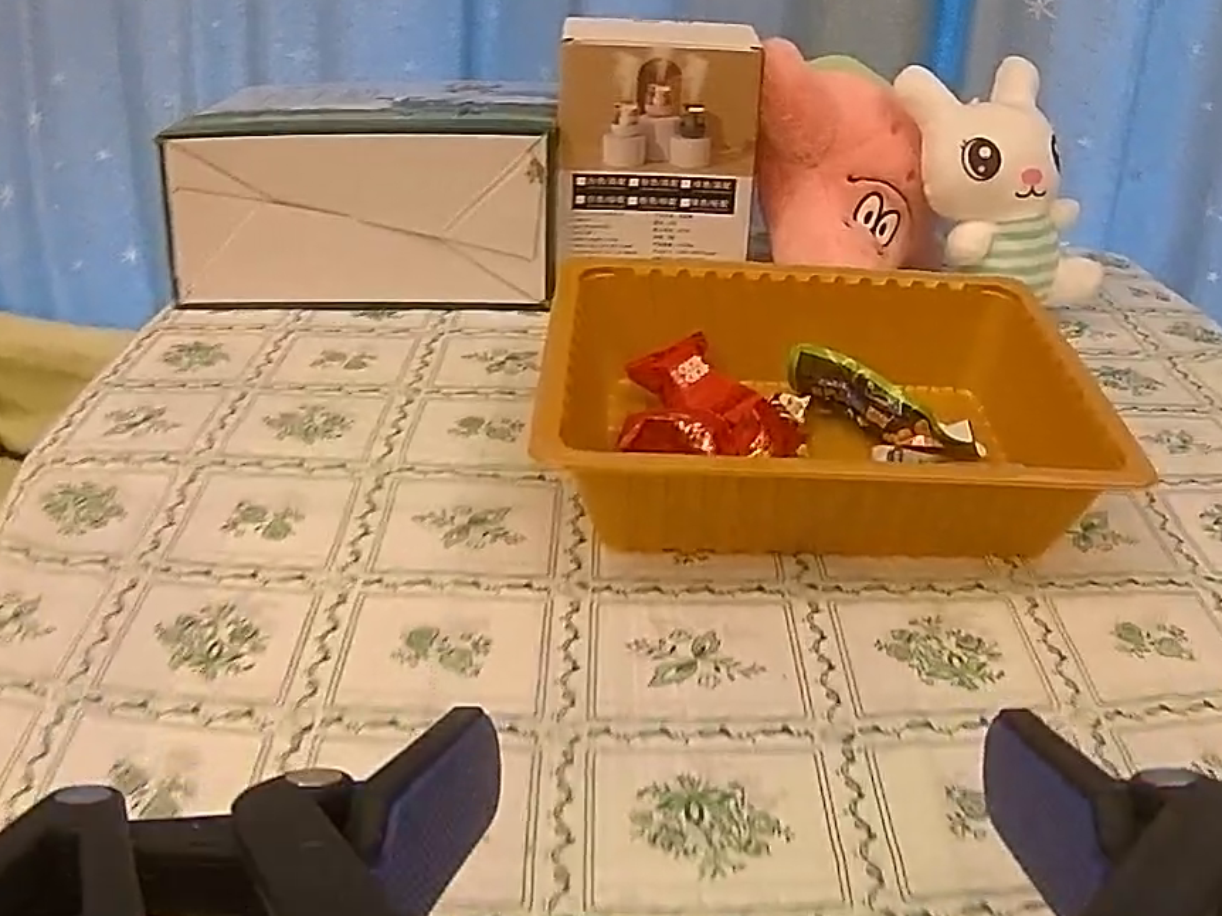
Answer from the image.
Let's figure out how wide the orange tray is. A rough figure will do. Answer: 27 cm
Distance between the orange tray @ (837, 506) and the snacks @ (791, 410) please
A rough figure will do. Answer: 12 cm
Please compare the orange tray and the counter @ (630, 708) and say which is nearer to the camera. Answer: the counter
